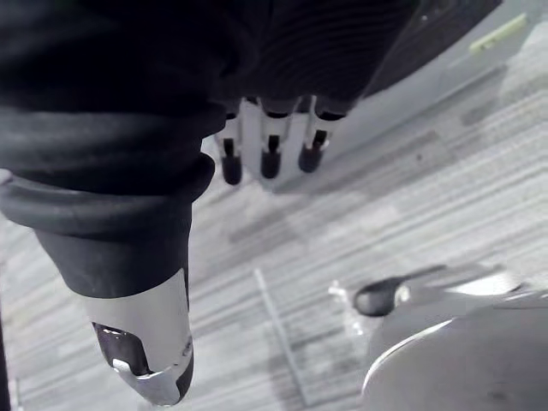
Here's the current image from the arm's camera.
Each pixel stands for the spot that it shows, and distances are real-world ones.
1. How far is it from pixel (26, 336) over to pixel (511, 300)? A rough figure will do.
1.15 metres
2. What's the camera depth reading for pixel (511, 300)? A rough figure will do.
0.15 metres
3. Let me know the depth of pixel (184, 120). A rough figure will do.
0.05 metres
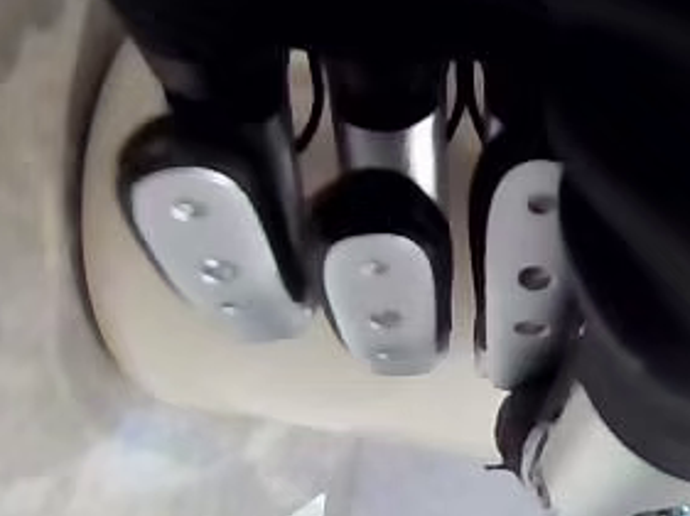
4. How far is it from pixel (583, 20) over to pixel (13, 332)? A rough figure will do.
0.14 metres
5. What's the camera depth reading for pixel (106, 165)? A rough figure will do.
0.18 metres
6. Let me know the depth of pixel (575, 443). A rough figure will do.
0.10 metres
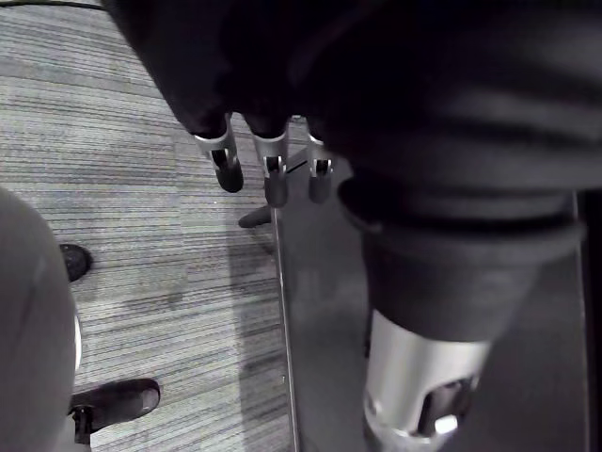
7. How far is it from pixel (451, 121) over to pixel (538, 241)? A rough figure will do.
0.03 metres
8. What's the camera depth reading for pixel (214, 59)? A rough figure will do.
0.07 metres
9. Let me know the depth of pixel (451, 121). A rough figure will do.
0.05 metres
